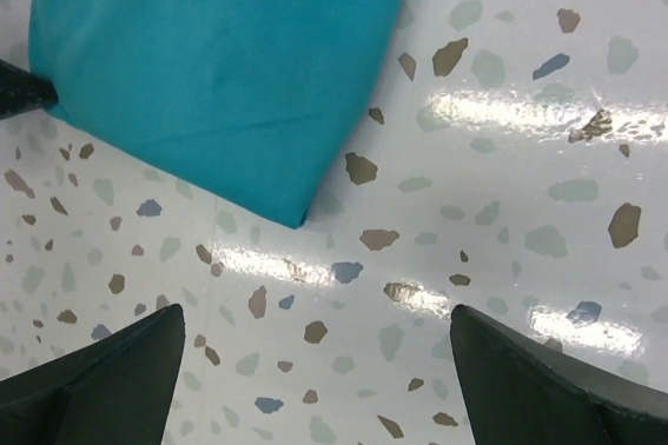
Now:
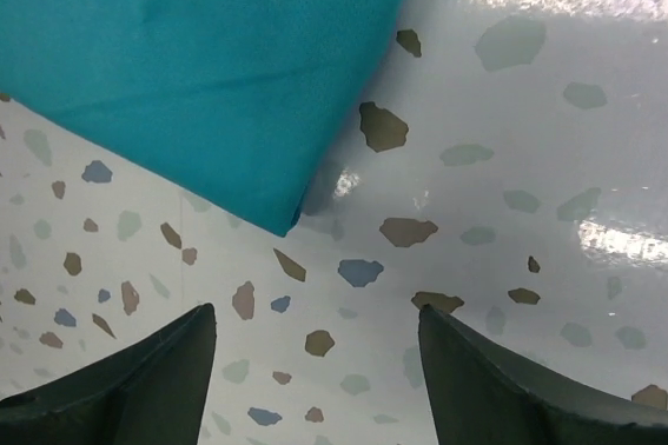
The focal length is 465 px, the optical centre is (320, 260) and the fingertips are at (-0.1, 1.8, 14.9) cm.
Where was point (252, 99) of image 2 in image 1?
[280, 133]
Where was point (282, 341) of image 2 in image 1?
[286, 334]
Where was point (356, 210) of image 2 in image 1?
[343, 226]
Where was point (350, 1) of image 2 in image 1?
[345, 77]
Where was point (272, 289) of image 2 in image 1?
[281, 290]
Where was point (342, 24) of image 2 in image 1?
[339, 89]
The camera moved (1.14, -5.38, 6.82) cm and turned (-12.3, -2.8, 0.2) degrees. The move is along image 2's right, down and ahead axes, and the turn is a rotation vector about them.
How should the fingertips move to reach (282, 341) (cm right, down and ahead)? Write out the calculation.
Same point in image 1: (286, 334)
Lens distortion: small
With the camera's turn undone = (286, 334) rotated by (12.3, 2.8, -0.2) degrees = (309, 234)
Parallax in y = 234 − 341 = -107 px
Pixels from centre = 234 − 260 = -26 px
Depth = (focal length × move down − pixels from centre × move ahead) / parallax = (465 × (-5.38) − (-26) × 6.82) / (-107) = (-2501.7 − (-177.32)) / (-107) = -2324.38 / (-107) = 21.7 cm
Right of the camera = (x − centre x) × depth / focal length = (282 − 320) × 21.7 / 465 = -1.8 cm
Down from the camera = (y − centre y) × depth / focal length = (341 − 260) × 21.7 / 465 = 3.8 cm
From the fingertips = (right, down, depth) − fingertips = (-1.8, 3.8, 21.7) − (-0.1, 1.8, 14.9) = (-1.7, 2.0, 6.8) cm
If I closed now, would that point be between the fingertips? no
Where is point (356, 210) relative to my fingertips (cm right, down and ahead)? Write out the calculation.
Same point in image 1: (343, 226)
Lens distortion: small
With the camera's turn undone = (343, 226) rotated by (12.3, 2.8, -0.2) degrees = (367, 122)
Parallax in y = 122 − 210 = -88 px
Pixels from centre = 122 − 260 = -138 px
Depth = (focal length × move down − pixels from centre × move ahead) / parallax = (465 × (-5.38) − (-138) × 6.82) / (-88) = (-2501.7 − (-941.16)) / (-88) = -1560.54 / (-88) = 17.7 cm
Right of the camera = (x − centre x) × depth / focal length = (356 − 320) × 17.7 / 465 = 1.4 cm
Down from the camera = (y − centre y) × depth / focal length = (210 − 260) × 17.7 / 465 = -1.9 cm
From the fingertips = (right, down, depth) − fingertips = (1.4, -1.9, 17.7) − (-0.1, 1.8, 14.9) = (1.5, -3.7, 2.8) cm
If I closed now, would that point be between the fingertips? no
